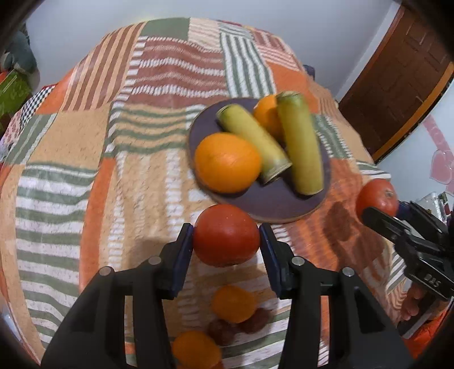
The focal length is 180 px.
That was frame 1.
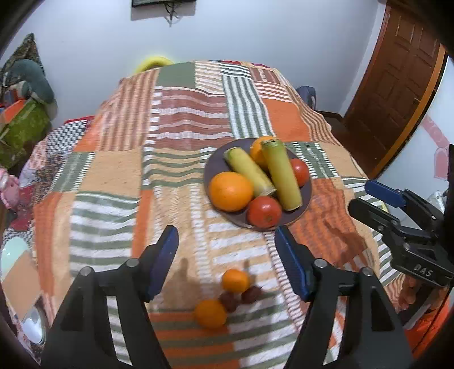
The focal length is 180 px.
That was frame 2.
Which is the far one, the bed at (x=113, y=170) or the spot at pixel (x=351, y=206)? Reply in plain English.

The bed at (x=113, y=170) lies farther out.

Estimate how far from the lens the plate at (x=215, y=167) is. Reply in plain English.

Looks like 303mm.

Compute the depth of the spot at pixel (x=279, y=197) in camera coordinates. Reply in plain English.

Approximately 260mm.

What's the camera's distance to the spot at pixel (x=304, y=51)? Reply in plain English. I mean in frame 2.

Looks like 1072mm.

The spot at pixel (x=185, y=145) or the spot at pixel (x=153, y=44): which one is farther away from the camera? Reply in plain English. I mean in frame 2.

The spot at pixel (x=153, y=44), by depth.

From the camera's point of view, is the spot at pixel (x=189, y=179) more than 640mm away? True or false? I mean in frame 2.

false

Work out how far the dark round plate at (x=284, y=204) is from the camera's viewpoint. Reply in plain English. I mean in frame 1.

The dark round plate at (x=284, y=204) sits about 179mm away.

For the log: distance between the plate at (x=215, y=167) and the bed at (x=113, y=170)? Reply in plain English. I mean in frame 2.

Around 196mm, point to point.

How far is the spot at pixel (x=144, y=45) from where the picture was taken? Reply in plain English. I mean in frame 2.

Estimated at 767mm.

